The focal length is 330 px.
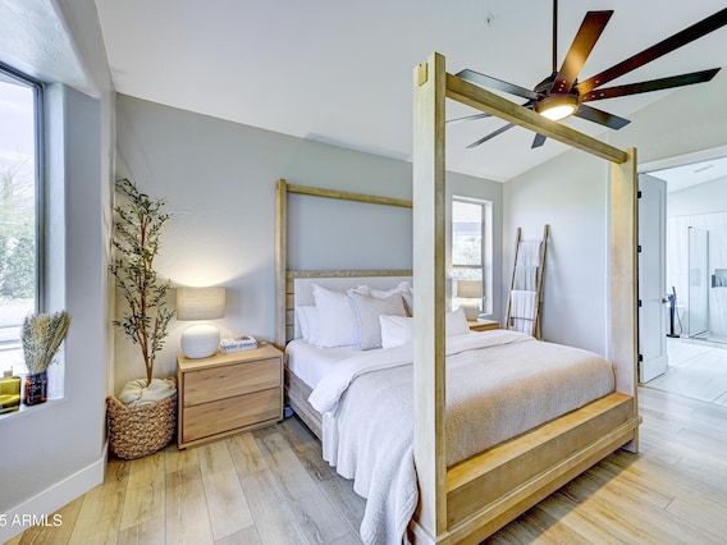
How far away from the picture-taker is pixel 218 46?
228 centimetres

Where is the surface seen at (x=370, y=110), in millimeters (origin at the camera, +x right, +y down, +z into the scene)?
(79, -1507, 3081)

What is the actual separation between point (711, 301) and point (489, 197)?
4.78 meters

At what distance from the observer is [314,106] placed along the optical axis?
9.69 ft

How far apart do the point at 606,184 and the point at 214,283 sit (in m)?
4.43

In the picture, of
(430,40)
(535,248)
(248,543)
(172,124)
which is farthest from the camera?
(535,248)

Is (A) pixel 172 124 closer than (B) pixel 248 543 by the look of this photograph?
No

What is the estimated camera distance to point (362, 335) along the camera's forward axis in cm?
283

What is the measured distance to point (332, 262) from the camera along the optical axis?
3568 mm

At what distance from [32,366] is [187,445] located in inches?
41.7

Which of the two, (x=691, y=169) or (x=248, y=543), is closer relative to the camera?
(x=248, y=543)

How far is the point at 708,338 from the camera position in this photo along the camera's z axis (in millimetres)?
5486

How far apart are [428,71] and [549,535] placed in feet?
7.19

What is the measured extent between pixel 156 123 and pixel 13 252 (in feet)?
4.60

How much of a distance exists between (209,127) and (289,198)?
0.89 meters

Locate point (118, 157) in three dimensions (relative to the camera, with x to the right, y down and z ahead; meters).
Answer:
(-1.85, -0.87, 2.63)

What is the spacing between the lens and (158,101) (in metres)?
2.75

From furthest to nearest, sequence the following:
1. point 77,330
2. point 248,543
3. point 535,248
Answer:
1. point 535,248
2. point 77,330
3. point 248,543

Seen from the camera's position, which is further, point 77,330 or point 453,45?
point 453,45

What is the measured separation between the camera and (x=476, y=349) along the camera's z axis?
7.79 feet

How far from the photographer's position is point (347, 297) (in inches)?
121

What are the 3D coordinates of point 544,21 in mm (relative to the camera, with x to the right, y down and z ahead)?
(1318, -1819, 2320)

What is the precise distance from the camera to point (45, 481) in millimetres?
1829
